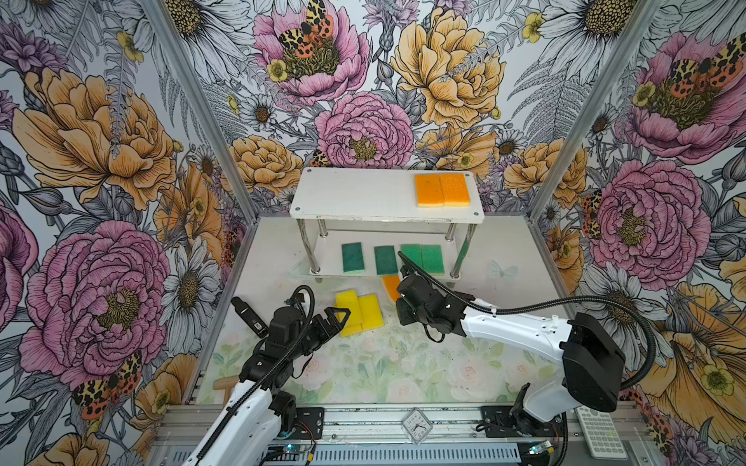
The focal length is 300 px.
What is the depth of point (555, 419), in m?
0.750
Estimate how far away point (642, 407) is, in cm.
76.5
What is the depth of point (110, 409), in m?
0.616
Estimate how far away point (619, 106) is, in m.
0.847
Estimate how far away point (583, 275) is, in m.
0.993
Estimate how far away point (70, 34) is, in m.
0.543
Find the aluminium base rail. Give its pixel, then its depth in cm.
(354, 436), 74.4 cm
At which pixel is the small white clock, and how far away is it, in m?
(415, 425), 0.735 m
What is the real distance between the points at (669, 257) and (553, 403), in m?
0.461
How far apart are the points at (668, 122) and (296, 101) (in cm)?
98.7
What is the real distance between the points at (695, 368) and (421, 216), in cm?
67.9
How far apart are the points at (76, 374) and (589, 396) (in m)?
0.888
